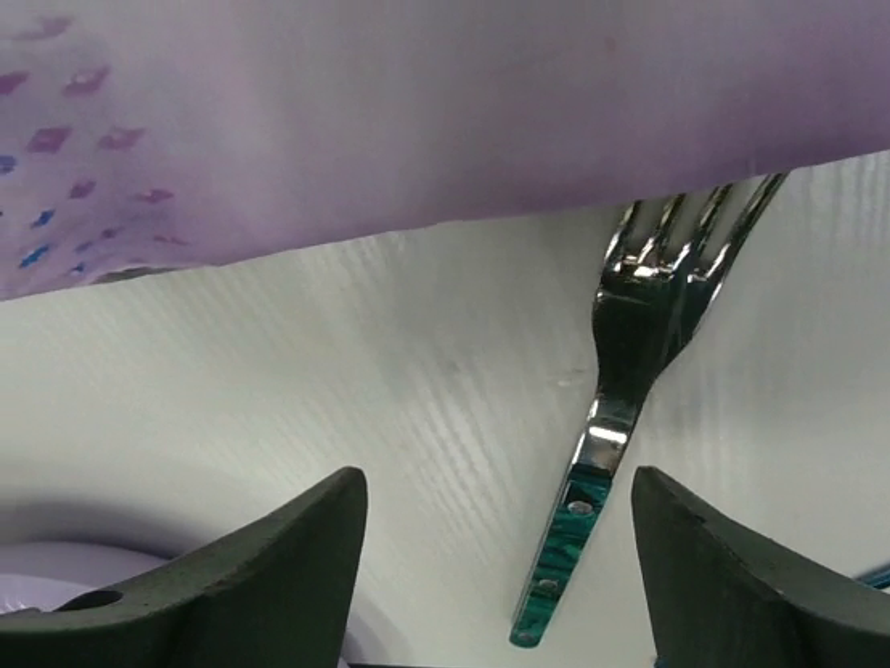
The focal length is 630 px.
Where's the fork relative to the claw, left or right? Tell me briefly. Measured against the claw, the fork lies right.
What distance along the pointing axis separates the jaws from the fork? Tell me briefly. The fork lies ahead of the gripper tips, along the gripper axis, by 1.8 cm.
